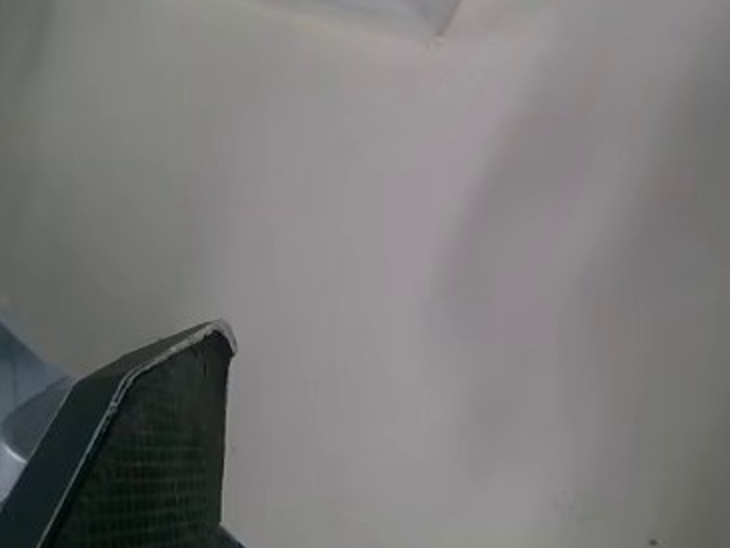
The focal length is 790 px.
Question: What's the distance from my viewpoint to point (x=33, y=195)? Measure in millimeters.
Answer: approximately 331 millimeters

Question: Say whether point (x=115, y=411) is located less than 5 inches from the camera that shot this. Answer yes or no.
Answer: yes

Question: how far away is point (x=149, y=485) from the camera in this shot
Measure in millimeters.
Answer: approximately 77 millimeters

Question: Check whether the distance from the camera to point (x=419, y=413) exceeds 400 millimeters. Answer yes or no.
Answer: no

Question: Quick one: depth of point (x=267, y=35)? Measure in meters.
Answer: approximately 0.270 meters

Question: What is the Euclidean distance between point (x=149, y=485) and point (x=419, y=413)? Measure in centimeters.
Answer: approximately 14.1 centimeters

